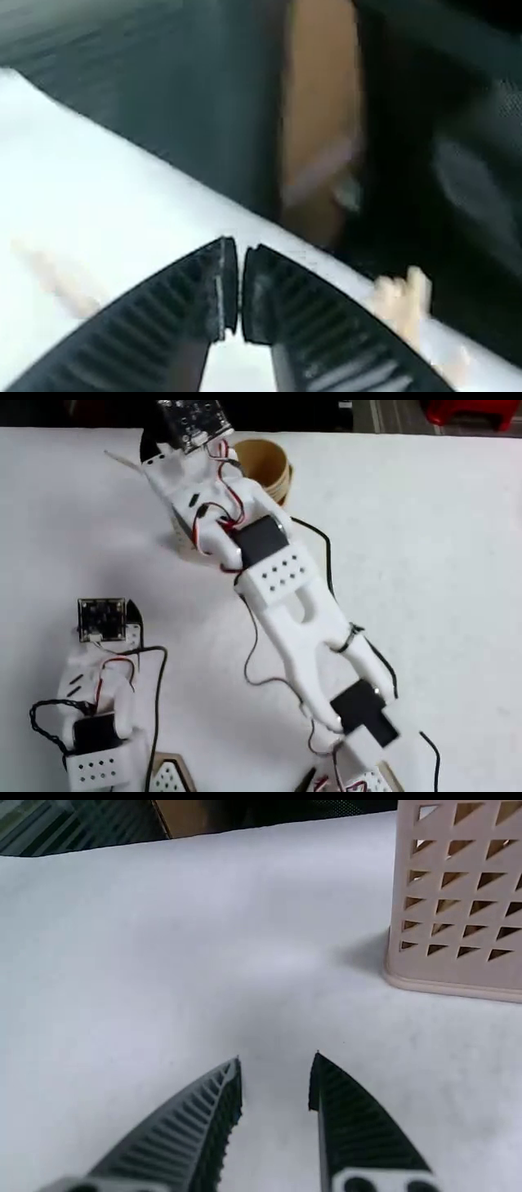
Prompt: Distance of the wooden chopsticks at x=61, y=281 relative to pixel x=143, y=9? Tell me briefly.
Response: Around 411 mm, point to point.

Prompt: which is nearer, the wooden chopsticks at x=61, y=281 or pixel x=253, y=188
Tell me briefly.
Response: I'd say the wooden chopsticks at x=61, y=281.

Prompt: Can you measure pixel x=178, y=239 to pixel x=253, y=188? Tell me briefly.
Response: ~560 mm

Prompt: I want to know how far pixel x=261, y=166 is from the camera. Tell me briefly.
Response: 1042 mm, roughly.

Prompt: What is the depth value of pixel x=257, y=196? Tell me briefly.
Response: Around 1079 mm.

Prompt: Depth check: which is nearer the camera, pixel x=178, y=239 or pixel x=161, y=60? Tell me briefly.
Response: Pixel x=178, y=239, I think.

